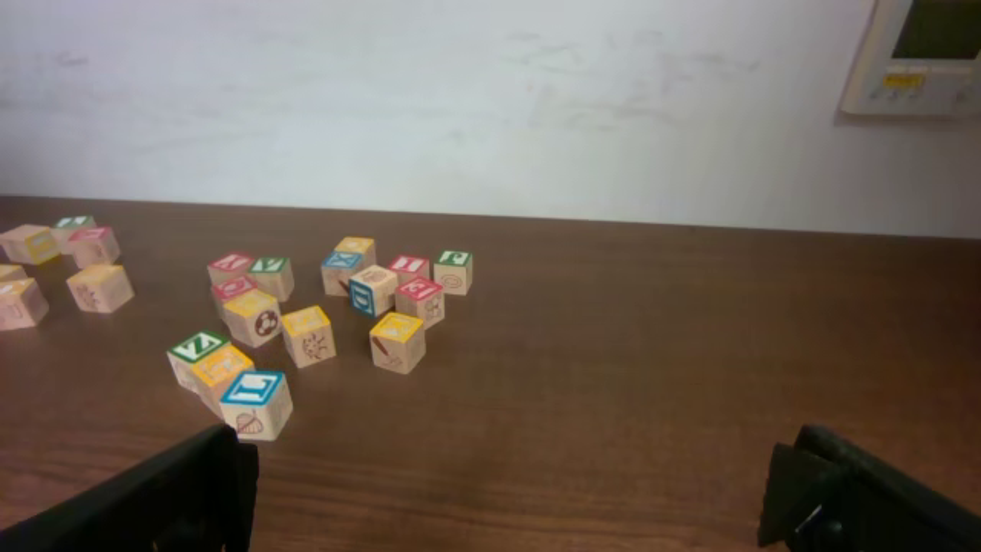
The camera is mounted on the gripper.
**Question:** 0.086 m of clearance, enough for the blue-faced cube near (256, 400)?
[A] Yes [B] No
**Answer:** [A] Yes

